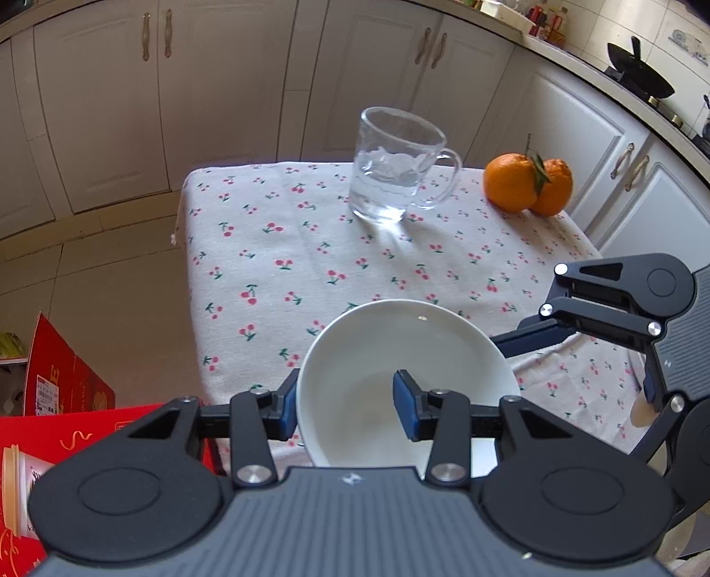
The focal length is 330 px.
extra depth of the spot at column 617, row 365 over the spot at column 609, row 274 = 15 cm.
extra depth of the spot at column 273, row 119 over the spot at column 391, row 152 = 63 cm.
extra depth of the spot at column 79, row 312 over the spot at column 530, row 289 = 41 cm.
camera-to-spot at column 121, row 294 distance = 80 cm.
